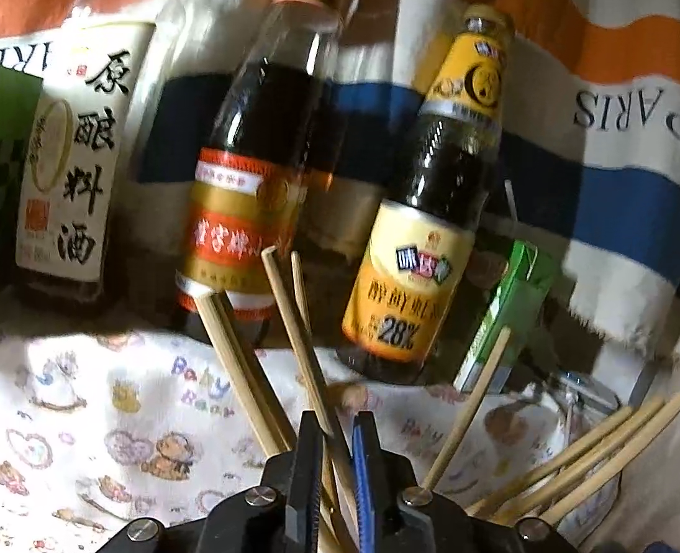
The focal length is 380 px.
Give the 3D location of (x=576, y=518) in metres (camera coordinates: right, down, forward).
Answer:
(0.256, 0.245, 0.285)

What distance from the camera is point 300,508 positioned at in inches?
2.77

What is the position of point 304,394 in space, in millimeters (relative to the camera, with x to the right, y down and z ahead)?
(-18, 60, 189)

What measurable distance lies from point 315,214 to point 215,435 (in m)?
0.146

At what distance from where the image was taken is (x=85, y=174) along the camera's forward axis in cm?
15.5

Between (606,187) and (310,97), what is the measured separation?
0.714ft

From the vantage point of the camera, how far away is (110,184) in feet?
0.531

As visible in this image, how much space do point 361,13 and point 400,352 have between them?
22.4cm

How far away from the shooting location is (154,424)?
172mm

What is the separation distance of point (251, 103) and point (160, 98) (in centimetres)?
6.1

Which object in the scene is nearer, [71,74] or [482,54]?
[71,74]

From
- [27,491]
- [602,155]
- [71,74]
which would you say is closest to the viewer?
[71,74]

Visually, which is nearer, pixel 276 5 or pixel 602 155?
pixel 276 5

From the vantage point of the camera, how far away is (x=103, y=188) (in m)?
0.161

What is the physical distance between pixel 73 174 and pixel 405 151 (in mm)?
178

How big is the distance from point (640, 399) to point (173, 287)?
0.416m

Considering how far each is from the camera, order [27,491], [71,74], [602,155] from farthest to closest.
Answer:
1. [602,155]
2. [27,491]
3. [71,74]

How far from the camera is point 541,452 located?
0.848ft

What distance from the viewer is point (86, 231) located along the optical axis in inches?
6.42

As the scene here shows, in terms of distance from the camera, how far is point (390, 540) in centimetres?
6.3

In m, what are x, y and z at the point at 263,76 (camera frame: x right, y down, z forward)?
(-0.038, -0.103, 0.173)

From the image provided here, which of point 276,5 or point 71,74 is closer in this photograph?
point 71,74

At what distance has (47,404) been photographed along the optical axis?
0.152 meters
